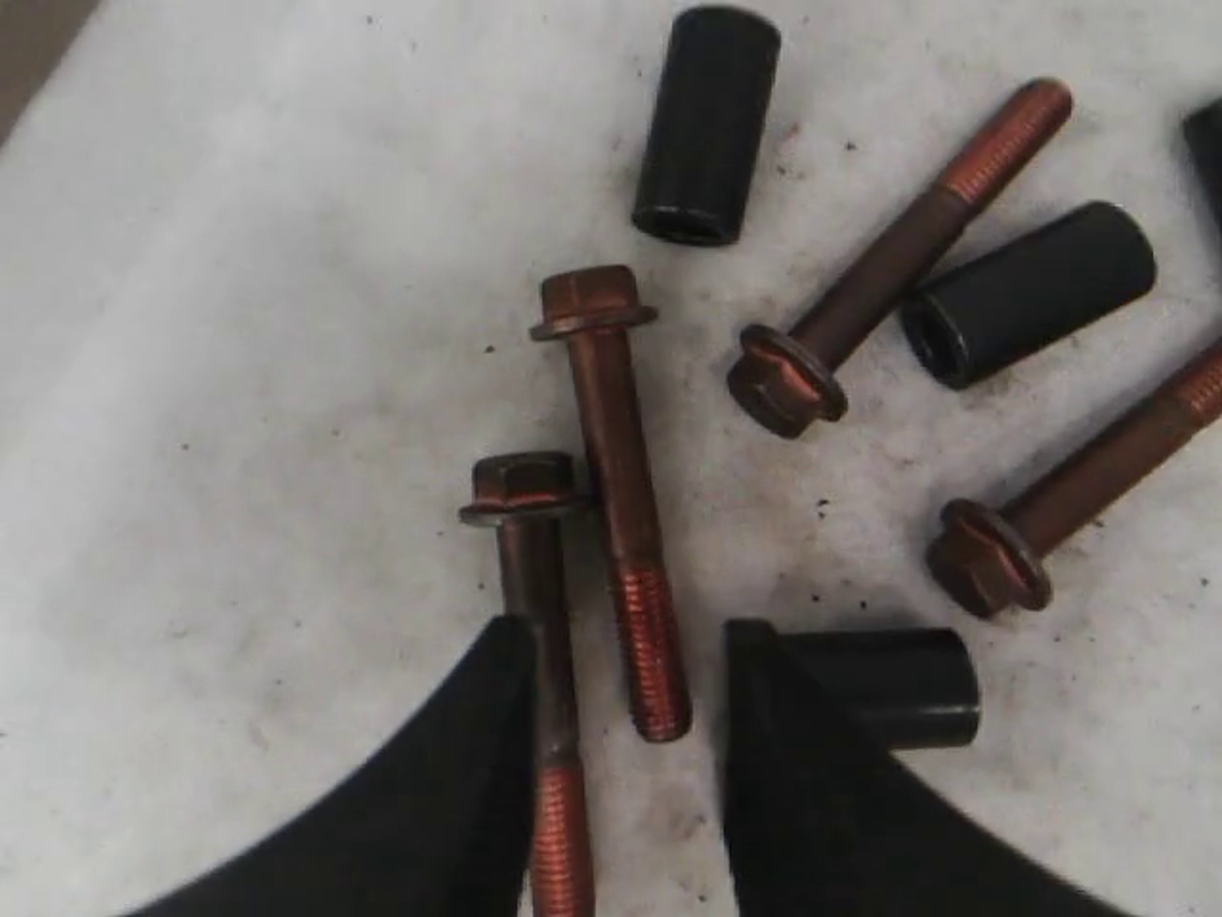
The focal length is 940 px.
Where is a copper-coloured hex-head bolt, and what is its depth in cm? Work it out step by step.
Location: (592, 306)
Edges: (589, 269), (623, 654)
Apparent span = sqrt((623 - 589)**2 + (654 - 269)**2) = 386 px
Actual span ~ 6.0 cm
Depth = focal length * actual span / apparent span = 940 * 6.0 / 386 = 14.6 cm
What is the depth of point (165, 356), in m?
0.151
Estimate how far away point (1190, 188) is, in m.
0.160
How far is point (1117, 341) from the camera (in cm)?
15.8
